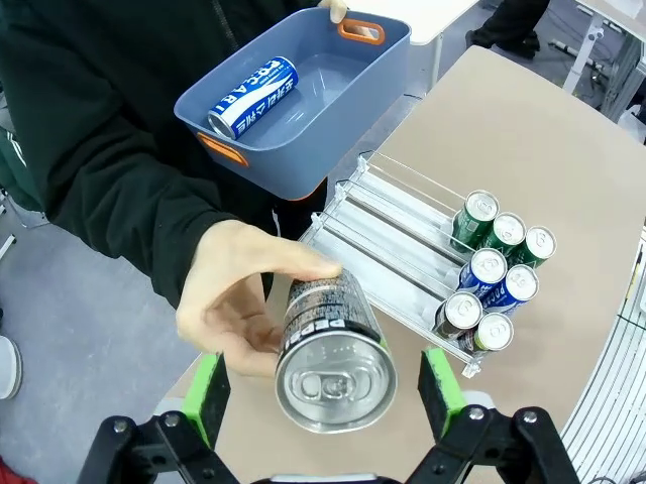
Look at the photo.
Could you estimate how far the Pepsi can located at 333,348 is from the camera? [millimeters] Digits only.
155
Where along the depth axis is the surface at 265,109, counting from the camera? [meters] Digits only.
0.462
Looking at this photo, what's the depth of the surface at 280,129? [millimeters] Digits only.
470
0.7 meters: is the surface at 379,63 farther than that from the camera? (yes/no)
no
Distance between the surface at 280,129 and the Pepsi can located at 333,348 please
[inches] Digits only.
14.9
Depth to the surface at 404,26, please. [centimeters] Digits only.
40.7
